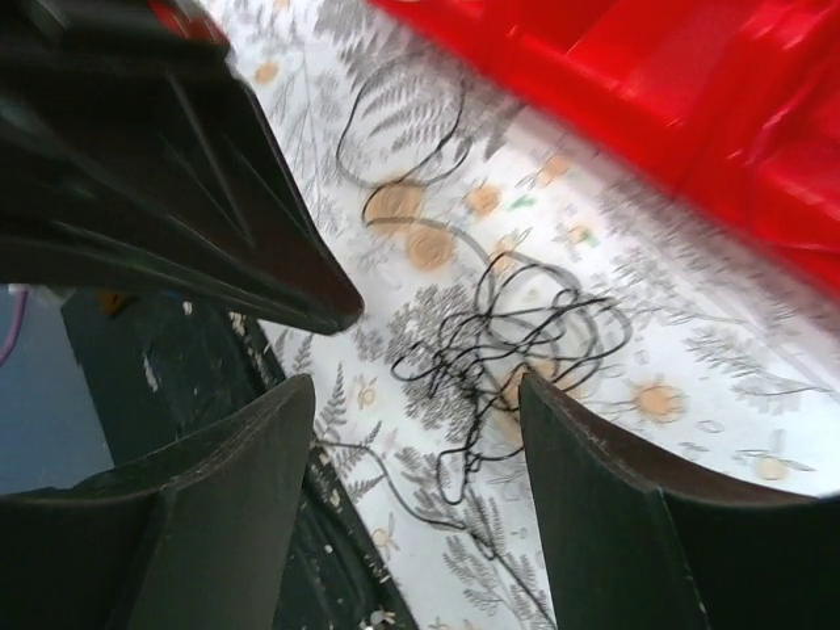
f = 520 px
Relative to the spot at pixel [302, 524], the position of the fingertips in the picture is higher.
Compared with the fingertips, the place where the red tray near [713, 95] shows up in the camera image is higher.
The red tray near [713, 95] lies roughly 158 mm from the fingertips.
